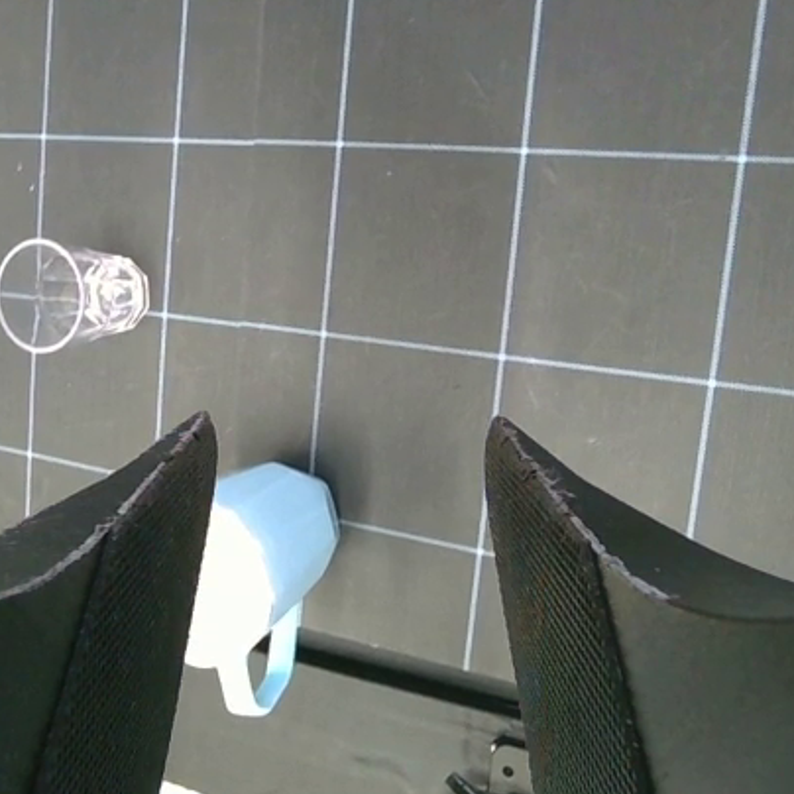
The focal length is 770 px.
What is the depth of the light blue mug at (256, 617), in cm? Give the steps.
Actual size ≈ 12.2 cm
Endpoints: (239, 714), (285, 467)
Apparent size = sqrt((285 - 239)^2 + (714 - 467)^2) = 251 px
Depth = focal length * actual size / apparent size = 770 * 12.2 / 251 = 37.4 cm
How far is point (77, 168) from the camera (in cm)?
50.1
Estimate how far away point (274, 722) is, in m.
0.472
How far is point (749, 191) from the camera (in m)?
0.364
